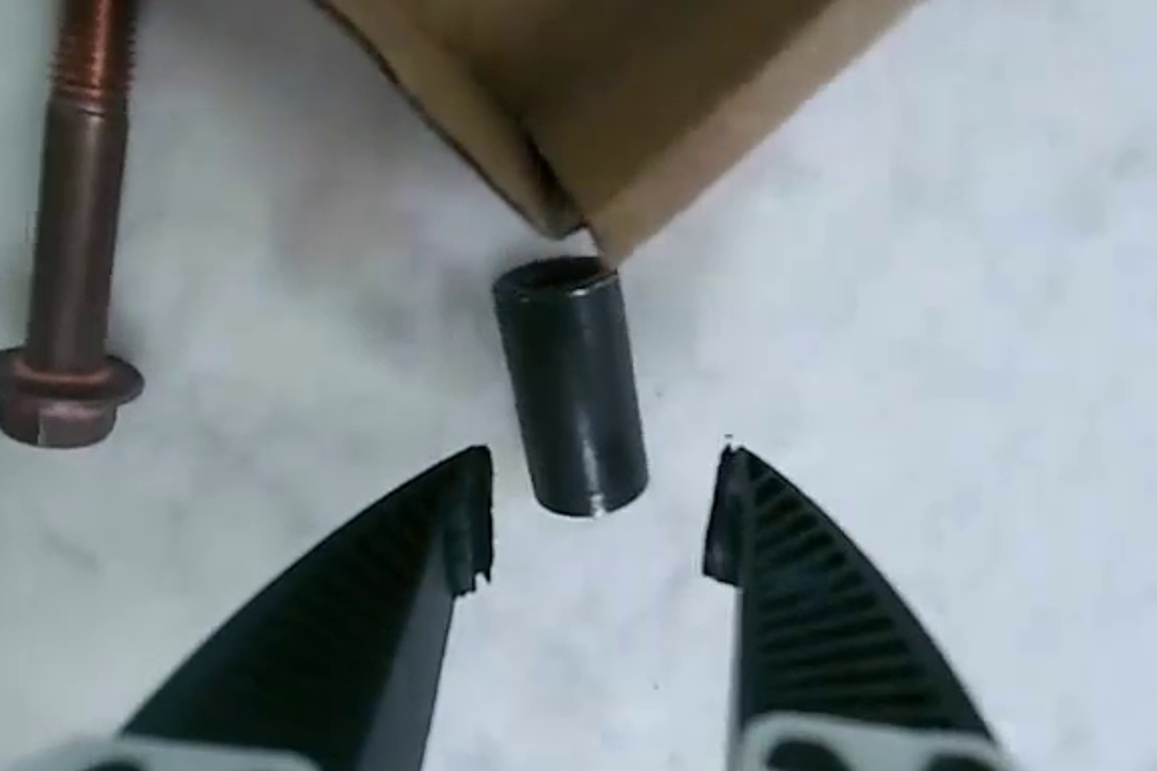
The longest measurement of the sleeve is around four centimetres.
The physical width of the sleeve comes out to two centimetres.
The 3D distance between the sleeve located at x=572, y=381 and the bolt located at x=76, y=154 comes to eight centimetres.
